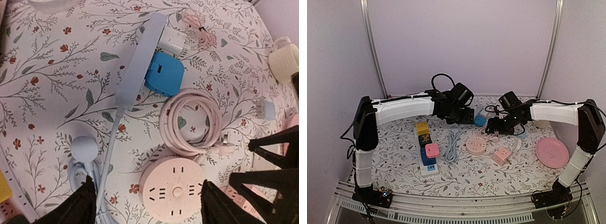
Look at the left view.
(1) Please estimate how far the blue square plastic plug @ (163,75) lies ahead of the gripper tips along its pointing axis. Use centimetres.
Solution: Something like 17.8 cm.
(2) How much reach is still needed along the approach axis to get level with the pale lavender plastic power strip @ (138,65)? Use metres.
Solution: 0.152 m in the pointing direction.
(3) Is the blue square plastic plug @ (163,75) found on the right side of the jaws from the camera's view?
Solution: Yes
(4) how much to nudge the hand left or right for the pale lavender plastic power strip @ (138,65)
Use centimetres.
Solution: 1.5 cm left, roughly.
